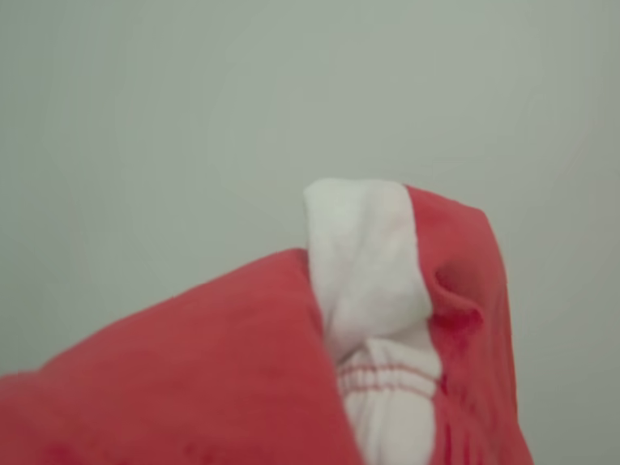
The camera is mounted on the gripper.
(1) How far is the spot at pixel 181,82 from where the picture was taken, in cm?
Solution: 58.3
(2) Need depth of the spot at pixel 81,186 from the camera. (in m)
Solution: 0.602
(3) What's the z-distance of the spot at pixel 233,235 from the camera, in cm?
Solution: 58.2
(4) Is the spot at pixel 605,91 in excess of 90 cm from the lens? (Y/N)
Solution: N.
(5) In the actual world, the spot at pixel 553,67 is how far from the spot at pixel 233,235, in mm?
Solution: 509
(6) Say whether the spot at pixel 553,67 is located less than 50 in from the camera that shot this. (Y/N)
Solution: Y.
